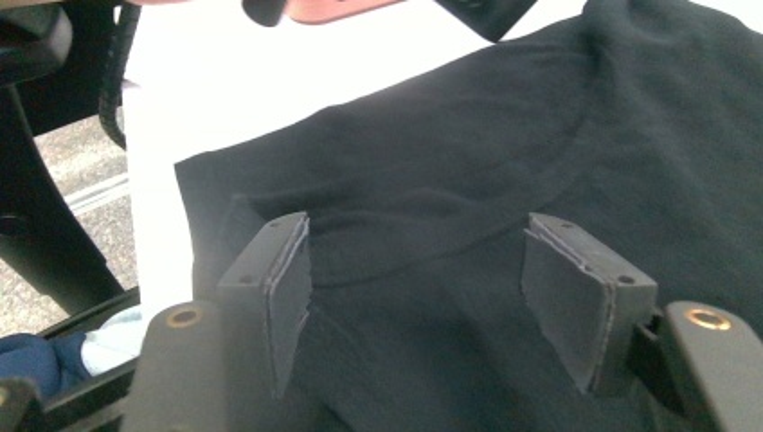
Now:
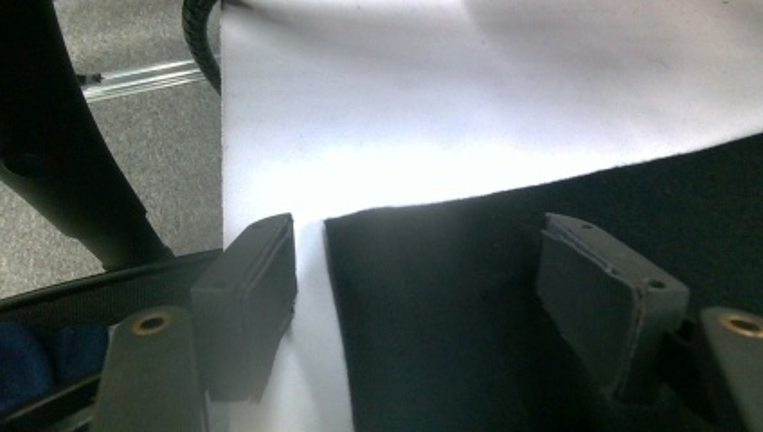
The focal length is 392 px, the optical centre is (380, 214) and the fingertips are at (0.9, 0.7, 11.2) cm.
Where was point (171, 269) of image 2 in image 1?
[129, 298]
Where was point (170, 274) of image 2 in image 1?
[128, 302]
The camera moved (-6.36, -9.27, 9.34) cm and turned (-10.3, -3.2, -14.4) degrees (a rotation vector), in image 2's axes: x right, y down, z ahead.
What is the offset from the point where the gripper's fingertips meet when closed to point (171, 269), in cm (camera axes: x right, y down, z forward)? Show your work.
Match in image 1: (129, 298)
Lens distortion: small
Without the rotation = (129, 298) rotated by (10.3, 3.2, 14.4) degrees = (157, 166)
Shift in y = 166 - 269 = -103 px
Pixels from centre = 166 - 214 = -48 px
Depth = (focal length * move down - pixels from centre * move ahead) / shift = (392 * (-9.27) - (-48) * 9.34) / (-103) = (-3633.84 - (-448.32)) / (-103) = -3185.52 / (-103) = 30.9 cm
Right of the camera = (x - centre x) * depth / focal length = (171 - 380) * 30.9 / 392 = -16.5 cm
Down from the camera = (y - centre y) * depth / focal length = (269 - 214) * 30.9 / 392 = 4.3 cm
Offset = (right, down, depth) - fingertips = (-16.5, 4.3, 30.9) - (0.9, 0.7, 11.2) = (-17.4, 3.6, 19.7) cm
Is that point where the fingertips would close? no
